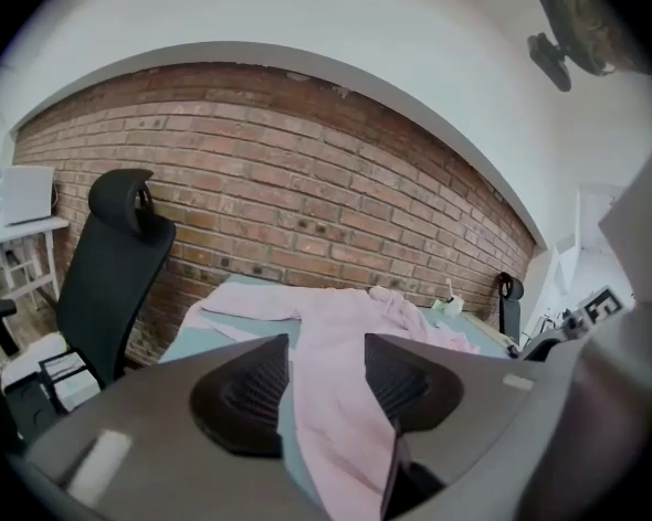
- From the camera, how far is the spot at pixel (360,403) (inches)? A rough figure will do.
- 8 inches
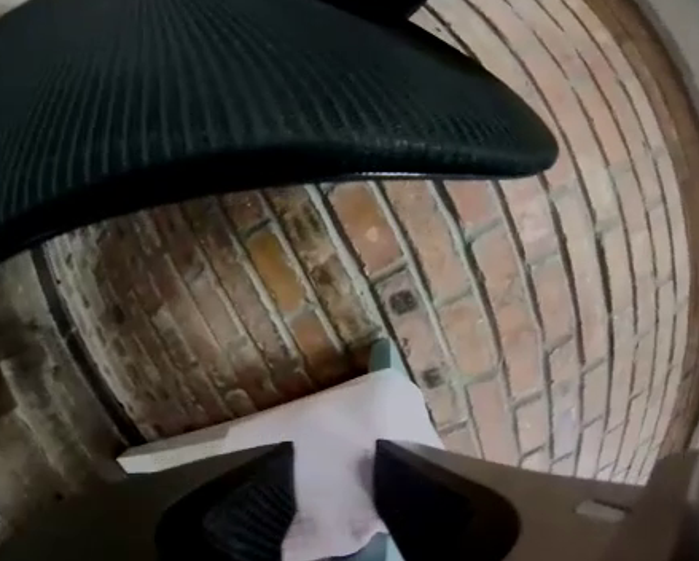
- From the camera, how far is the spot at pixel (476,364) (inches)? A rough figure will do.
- 11 inches
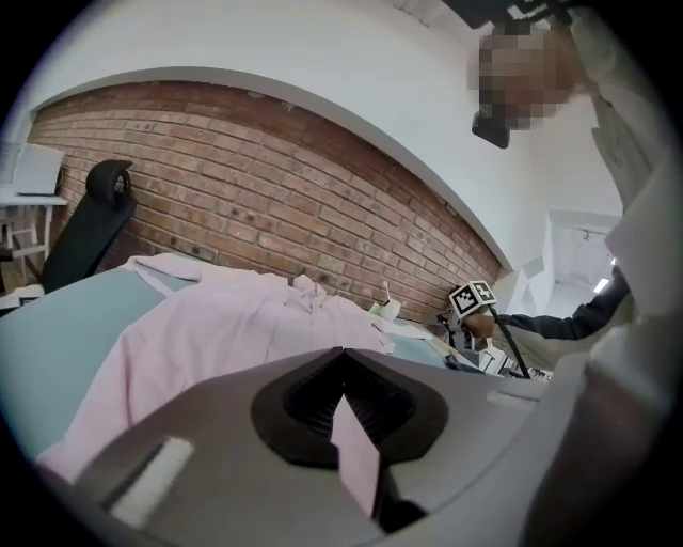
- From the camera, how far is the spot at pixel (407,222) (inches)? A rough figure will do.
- 28 inches
